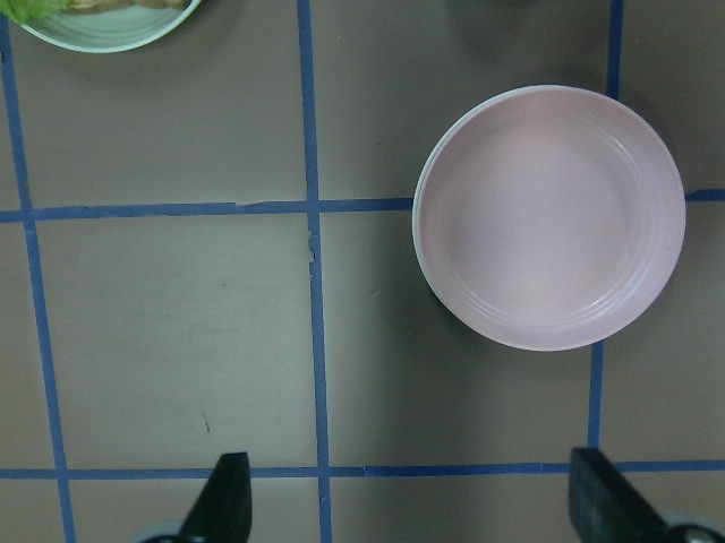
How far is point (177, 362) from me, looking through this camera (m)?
0.464 m or so.
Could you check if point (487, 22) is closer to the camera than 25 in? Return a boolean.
true
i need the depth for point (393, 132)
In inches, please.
Roughly 16.9 in from the viewpoint.
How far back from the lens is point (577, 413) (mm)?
Roughly 466 mm from the viewpoint.
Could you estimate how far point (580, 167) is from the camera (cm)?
Around 42.3 cm.
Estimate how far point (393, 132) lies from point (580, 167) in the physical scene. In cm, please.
It comes to 15.4 cm.
